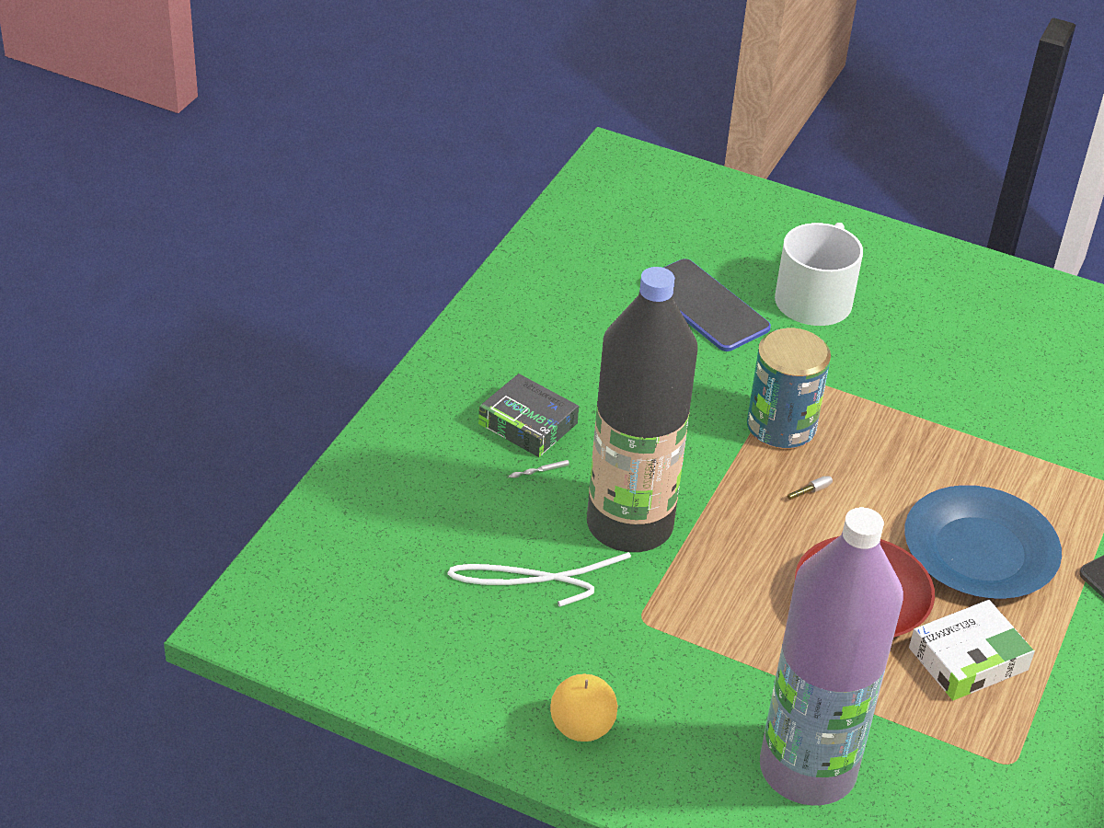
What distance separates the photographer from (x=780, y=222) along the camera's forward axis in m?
2.343

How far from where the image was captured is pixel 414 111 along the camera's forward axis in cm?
356.6

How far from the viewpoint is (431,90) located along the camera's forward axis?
142.51 inches

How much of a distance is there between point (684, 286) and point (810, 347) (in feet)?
0.872

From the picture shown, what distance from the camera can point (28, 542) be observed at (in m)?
2.728

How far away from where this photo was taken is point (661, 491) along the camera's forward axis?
1879mm

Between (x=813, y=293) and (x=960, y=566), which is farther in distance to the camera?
(x=813, y=293)

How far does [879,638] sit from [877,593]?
0.044 meters

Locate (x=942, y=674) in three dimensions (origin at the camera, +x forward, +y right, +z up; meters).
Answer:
(1.810, 0.362, -0.242)

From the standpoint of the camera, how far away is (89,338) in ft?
10.023

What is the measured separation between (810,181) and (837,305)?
132.1 centimetres

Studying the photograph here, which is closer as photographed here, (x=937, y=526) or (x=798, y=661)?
(x=798, y=661)

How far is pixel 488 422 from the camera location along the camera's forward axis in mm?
2039

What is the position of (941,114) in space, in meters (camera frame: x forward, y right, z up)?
(3.651, 0.728, 0.560)

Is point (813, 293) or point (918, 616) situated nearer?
point (918, 616)

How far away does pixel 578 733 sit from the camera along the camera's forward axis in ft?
5.650

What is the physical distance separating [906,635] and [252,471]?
1.265 metres

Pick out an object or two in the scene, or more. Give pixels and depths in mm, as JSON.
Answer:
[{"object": "box", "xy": [528, 415], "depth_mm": 2026}, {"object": "phone", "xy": [714, 308], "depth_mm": 2202}]
